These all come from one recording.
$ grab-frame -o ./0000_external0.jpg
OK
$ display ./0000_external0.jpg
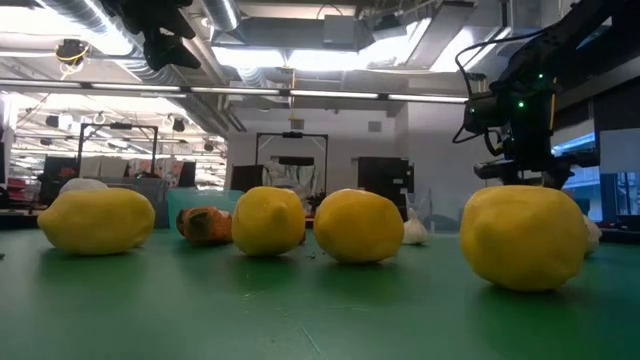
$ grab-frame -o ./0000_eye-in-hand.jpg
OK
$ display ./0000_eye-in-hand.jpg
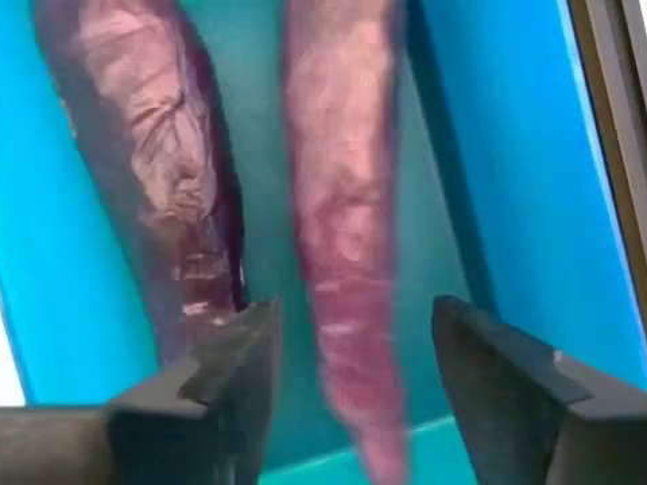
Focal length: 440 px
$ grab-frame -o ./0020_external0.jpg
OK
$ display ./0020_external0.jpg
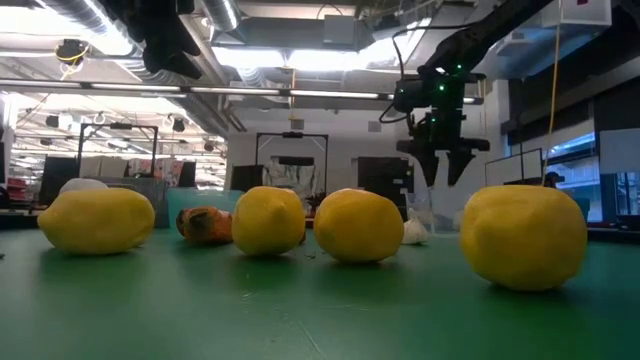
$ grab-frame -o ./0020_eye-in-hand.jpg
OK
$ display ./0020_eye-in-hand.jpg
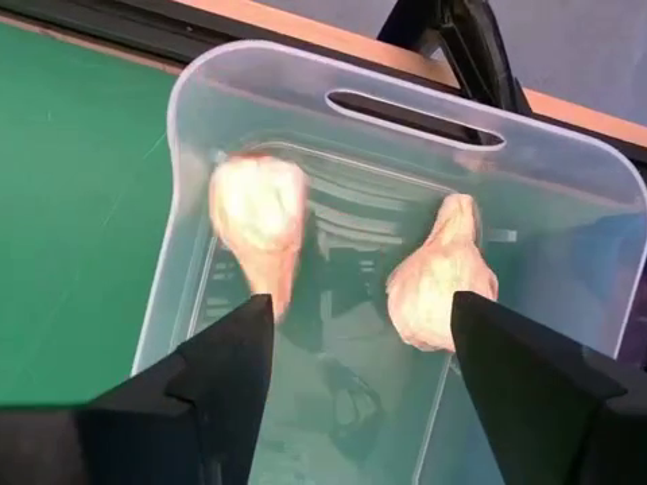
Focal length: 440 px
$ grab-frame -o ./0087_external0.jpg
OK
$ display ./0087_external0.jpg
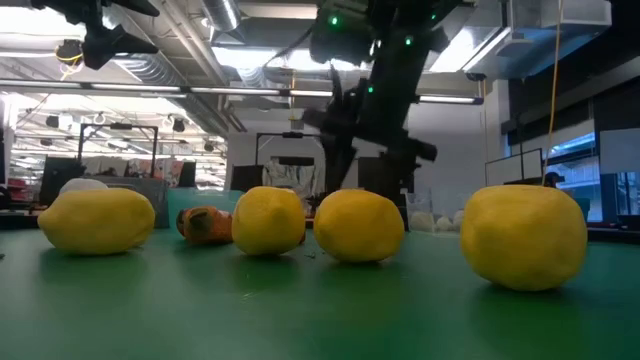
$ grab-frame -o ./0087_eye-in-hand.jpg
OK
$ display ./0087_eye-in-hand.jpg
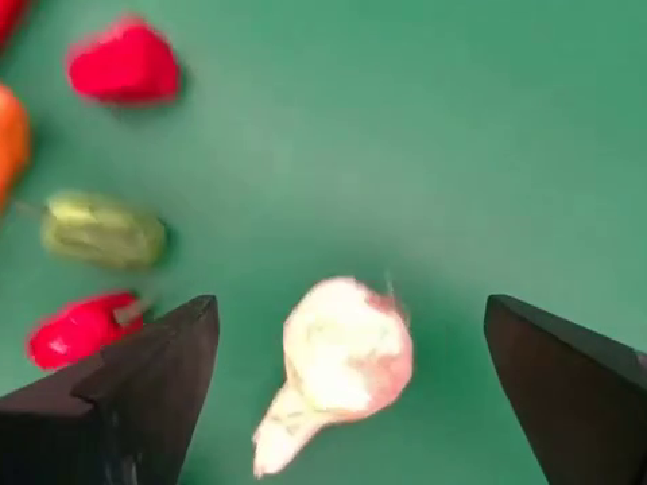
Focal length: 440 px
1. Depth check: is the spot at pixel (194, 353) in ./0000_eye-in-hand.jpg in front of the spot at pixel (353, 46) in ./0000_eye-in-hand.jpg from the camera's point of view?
Yes
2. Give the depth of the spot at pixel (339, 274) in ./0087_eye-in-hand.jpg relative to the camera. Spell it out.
Sixteen centimetres
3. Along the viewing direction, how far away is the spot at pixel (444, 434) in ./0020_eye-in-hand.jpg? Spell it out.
Twenty-one centimetres
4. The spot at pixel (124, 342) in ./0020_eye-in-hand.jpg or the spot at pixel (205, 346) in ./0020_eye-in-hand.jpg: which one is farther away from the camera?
The spot at pixel (124, 342) in ./0020_eye-in-hand.jpg
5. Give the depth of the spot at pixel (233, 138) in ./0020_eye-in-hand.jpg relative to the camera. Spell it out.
Nineteen centimetres
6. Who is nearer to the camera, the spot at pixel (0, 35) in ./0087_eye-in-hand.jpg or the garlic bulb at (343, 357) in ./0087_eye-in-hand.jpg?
The garlic bulb at (343, 357) in ./0087_eye-in-hand.jpg
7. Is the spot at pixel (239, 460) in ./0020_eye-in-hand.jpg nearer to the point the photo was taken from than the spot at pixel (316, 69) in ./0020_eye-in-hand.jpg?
Yes
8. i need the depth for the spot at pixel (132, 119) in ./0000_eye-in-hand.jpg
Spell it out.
Twelve centimetres
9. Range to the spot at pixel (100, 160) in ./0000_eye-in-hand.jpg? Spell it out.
Twelve centimetres
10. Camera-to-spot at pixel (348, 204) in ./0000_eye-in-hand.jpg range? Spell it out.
Twelve centimetres
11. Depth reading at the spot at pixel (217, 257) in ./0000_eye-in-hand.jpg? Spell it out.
Twelve centimetres
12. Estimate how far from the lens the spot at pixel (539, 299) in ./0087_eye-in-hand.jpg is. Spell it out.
Fifteen centimetres
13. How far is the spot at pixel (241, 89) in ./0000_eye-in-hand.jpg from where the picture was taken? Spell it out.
Fifteen centimetres
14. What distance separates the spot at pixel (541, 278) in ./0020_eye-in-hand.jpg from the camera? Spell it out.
Eighteen centimetres
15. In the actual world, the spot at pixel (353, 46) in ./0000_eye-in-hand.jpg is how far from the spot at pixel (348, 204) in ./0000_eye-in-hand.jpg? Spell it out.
Four centimetres
